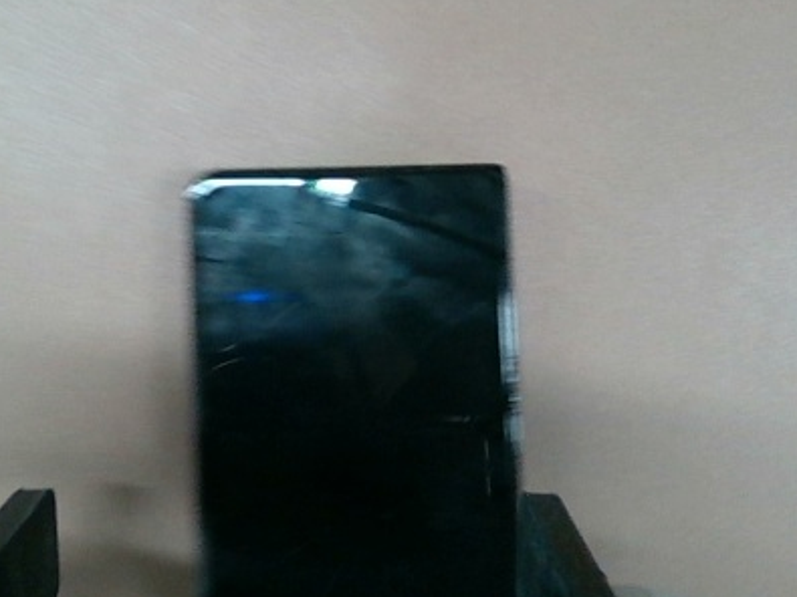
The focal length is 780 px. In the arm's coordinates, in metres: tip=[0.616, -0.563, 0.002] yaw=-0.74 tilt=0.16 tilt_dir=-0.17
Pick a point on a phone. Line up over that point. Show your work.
Phone: at (354, 410)
Spot straight below the gripper: (290, 510)
Offset right in the image ≈ 0.013 m
Offset up in the image ≈ 0.021 m
Image right, in the arm's axes = (cos(yaw), sin(yaw)) = (cos(-0.74), sin(-0.74)) = (0.738, -0.674)
Image up, in the arm's axes = (-sin(yaw), cos(yaw)) = (0.674, 0.738)
Move = offset right · image right + offset up · image up = 0.013 · (0.738, -0.674) + 0.021 · (0.674, 0.738) = (0.024, 0.007) m
New position = tip + move = (0.616, -0.563) + (0.024, 0.007) = (0.640, -0.556) m
Distance to move = √(0.024² + 0.007²) = 0.025 m
Lined up before moving (within 0.02 m)? 0.025 ≥ 0.02, so no
